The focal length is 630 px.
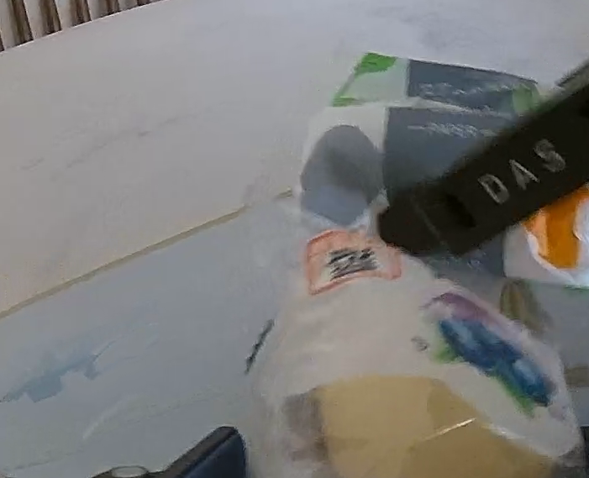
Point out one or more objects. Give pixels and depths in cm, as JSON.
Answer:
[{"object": "bread packet", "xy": [413, 408], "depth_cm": 10.5}, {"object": "desk", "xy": [36, 198], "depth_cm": 26.9}]

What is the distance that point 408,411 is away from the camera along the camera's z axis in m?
0.105

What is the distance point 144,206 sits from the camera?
254 millimetres

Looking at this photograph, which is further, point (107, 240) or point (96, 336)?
point (107, 240)

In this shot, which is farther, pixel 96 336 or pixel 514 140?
pixel 96 336

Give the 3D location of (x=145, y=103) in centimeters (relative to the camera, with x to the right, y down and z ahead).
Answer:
(-8.2, -7.3, 32.8)

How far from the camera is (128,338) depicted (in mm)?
198

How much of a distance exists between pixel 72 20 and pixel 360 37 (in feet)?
2.675

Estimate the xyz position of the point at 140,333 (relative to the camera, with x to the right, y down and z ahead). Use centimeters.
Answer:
(-5.1, 3.0, 19.9)

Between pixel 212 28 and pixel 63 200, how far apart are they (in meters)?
0.197

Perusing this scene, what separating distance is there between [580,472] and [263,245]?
14.5 cm

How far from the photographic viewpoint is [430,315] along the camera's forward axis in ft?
0.392

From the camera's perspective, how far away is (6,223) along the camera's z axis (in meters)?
0.257

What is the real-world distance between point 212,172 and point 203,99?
0.073m

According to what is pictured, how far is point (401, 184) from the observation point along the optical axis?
0.587 feet

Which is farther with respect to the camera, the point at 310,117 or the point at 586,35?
the point at 586,35

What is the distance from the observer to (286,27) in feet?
1.312

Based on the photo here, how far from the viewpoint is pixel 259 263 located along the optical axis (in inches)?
8.67
